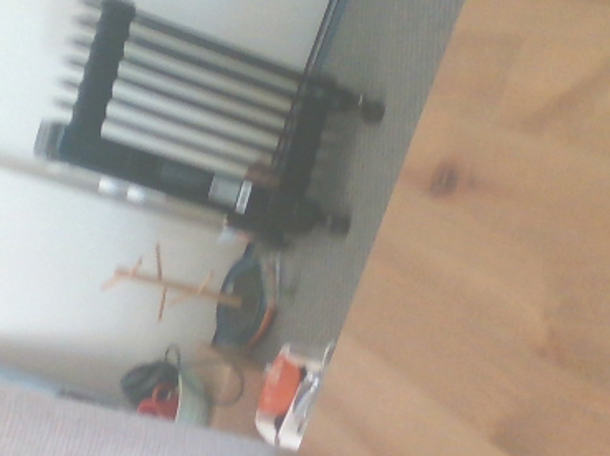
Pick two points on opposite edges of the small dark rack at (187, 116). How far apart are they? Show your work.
True size ≈ 32.4 cm
Edge pixels: (183, 198), (239, 48)
Size in pixels = √((239 − 183)² + (198 − 48)²) = 160 px
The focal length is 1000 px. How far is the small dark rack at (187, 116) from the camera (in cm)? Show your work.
Depth = focal length × true size ÷ size in pixels = 1000 × 32.4 ÷ 160 = 202.5 cm
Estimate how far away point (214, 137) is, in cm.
203.6
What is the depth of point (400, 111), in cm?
198.7
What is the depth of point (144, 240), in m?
2.272
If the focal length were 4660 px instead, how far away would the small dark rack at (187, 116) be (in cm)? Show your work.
Depth = focal length × true size ÷ size in pixels = 4660 × 32.4 ÷ 160 = 943.6 cm
